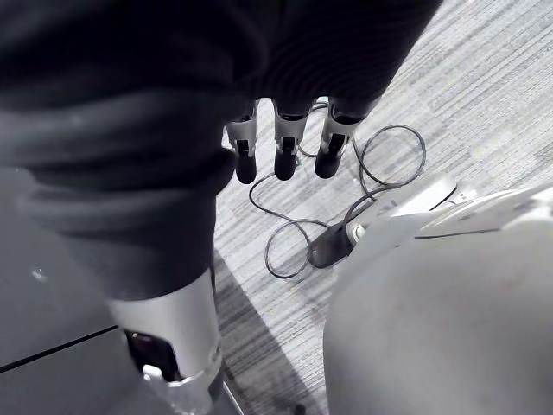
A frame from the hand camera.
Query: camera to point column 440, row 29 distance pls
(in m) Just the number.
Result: 0.506
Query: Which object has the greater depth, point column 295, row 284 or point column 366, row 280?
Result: point column 295, row 284
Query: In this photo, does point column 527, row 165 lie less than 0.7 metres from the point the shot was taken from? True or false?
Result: true
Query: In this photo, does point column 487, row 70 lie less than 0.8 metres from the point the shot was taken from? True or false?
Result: true
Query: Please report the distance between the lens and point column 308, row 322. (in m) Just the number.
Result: 0.559
